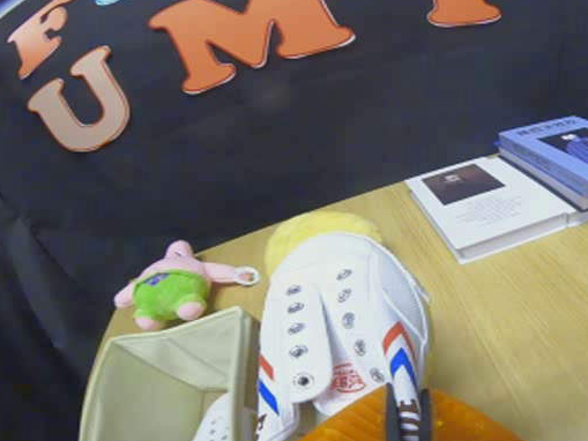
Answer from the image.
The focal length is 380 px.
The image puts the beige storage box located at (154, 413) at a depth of 34 centimeters.
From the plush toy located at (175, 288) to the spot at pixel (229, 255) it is 21 centimeters.
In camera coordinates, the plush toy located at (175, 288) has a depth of 56 centimeters.
